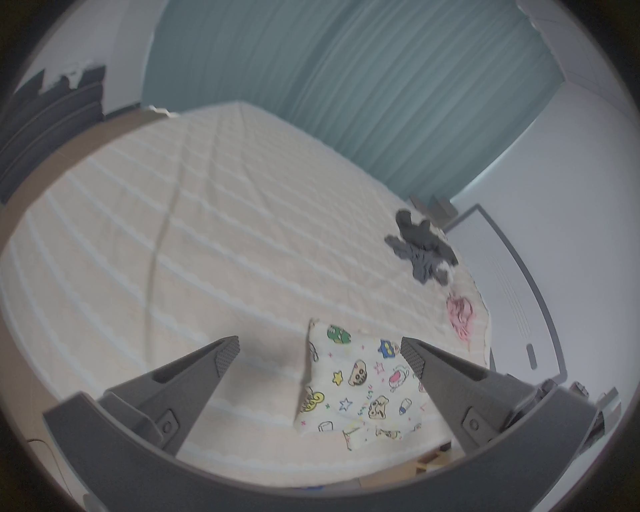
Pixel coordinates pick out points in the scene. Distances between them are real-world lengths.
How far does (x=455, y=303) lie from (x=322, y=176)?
847 millimetres

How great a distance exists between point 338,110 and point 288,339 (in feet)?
4.915

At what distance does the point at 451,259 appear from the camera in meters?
0.690

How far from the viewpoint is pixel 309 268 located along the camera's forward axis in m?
0.391

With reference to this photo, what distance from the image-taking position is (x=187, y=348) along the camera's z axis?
17.5cm

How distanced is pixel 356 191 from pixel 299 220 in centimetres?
48.1

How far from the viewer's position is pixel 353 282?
44.2cm

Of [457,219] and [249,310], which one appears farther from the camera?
[457,219]

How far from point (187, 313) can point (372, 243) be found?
56.7 cm

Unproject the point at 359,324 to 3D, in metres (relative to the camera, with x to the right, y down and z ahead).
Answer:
(0.091, 0.156, 0.374)

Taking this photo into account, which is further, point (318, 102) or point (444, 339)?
point (318, 102)

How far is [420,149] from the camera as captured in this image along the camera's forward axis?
1200 mm

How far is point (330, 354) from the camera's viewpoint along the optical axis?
0.875ft

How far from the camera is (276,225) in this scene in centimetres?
41.2

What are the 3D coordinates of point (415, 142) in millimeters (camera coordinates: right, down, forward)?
(802, -951, 1164)

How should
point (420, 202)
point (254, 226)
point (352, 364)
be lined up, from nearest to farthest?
point (352, 364) → point (254, 226) → point (420, 202)

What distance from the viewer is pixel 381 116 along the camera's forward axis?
3.475ft

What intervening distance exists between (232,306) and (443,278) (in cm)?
88.5

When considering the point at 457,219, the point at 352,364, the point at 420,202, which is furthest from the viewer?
the point at 420,202

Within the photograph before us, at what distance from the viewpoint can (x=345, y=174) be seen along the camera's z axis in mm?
880

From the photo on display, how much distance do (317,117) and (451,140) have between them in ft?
3.756

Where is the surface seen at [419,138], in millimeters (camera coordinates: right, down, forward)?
(823, -974, 1130)

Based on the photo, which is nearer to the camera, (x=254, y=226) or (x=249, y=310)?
(x=249, y=310)
